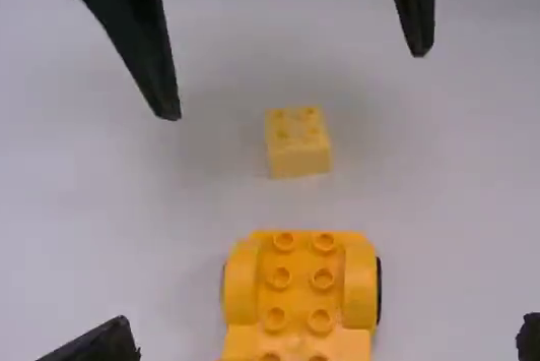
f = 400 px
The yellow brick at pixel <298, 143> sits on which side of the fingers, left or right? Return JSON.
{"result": "left"}
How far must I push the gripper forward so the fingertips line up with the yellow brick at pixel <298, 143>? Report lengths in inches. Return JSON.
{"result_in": 4.9}
